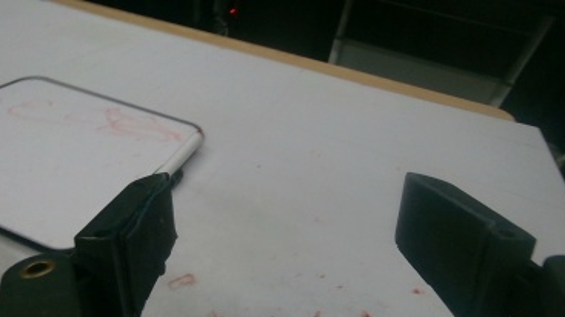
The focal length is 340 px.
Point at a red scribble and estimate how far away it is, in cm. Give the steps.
Pixel: (140, 126)
Opposite edges: (106, 118), (181, 136)
Size in the image = √((181 - 106)² + (136 - 118)²) = 77 px
Real size ≈ 7.1 cm
Depth = focal length × real size / size in the image = 340 × 7.1 / 77 = 31.4 cm
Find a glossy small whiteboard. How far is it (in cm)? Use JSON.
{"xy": [36, 140], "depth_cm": 26.0}
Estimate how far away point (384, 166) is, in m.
0.292
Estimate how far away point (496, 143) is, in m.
0.350
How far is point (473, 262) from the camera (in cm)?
7.3
